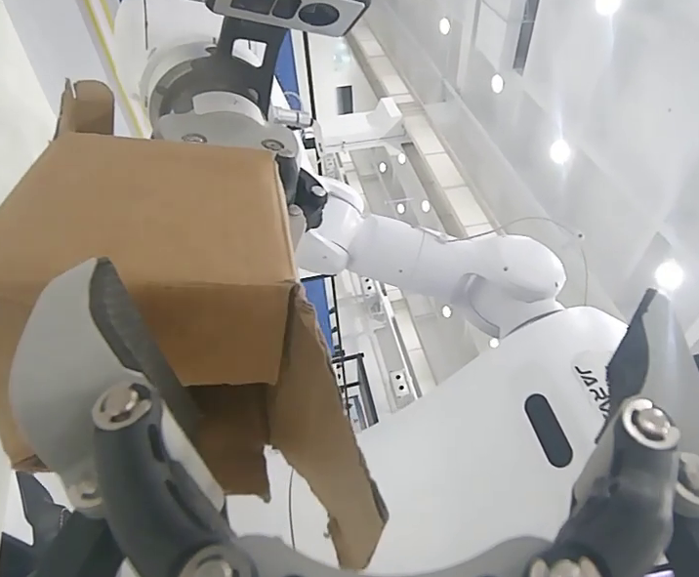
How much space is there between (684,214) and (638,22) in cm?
177.0

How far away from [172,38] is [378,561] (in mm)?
453

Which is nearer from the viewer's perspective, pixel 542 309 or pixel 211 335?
pixel 211 335

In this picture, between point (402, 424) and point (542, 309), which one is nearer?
point (402, 424)

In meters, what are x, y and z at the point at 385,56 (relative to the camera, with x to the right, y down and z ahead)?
(0.555, -3.685, 7.224)

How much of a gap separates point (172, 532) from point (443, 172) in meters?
6.861

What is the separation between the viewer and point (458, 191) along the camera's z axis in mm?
6410

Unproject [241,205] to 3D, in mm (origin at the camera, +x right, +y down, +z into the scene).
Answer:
(-35, -27, 156)

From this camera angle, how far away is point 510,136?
5648 millimetres

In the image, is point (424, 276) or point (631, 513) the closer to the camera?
point (631, 513)

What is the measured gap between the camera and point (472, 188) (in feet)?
20.855

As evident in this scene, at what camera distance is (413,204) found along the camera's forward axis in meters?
6.723

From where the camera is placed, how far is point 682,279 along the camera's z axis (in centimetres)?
410.5

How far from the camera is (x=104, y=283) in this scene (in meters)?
0.102

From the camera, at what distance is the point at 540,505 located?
0.394 metres

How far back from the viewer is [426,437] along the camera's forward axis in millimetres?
477

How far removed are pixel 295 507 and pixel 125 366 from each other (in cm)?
43.5
